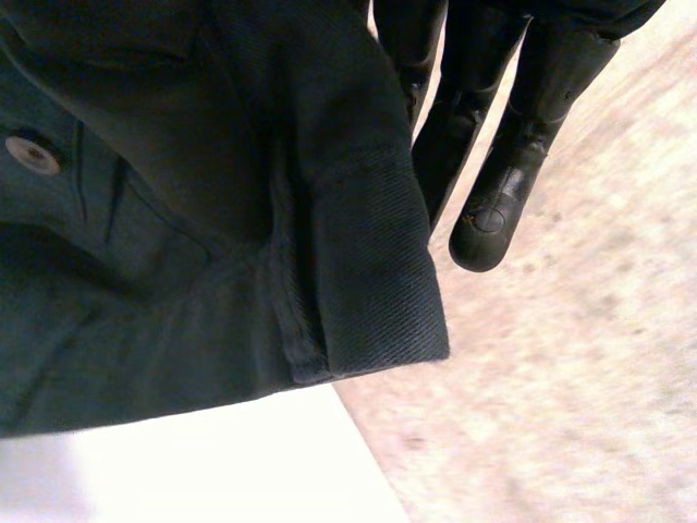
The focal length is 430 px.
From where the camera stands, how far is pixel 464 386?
0.609 meters

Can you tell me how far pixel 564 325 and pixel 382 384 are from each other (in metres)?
0.274

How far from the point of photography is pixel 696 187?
51.8 centimetres

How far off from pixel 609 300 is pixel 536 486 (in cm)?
25.8

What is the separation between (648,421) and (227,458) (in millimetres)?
500

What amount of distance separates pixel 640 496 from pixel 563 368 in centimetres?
15.9

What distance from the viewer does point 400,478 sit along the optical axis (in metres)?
0.630

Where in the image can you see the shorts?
(219, 218)

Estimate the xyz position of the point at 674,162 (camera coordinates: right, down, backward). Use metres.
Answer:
(0.413, -0.119, -0.532)

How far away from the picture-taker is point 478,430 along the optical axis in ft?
1.939

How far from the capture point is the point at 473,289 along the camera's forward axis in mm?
624

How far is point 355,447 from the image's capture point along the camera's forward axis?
645mm

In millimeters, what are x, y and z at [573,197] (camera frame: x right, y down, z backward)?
(311, -82, -580)

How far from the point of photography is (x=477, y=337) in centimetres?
61.2

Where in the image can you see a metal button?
[32,153]

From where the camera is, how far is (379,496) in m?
0.611
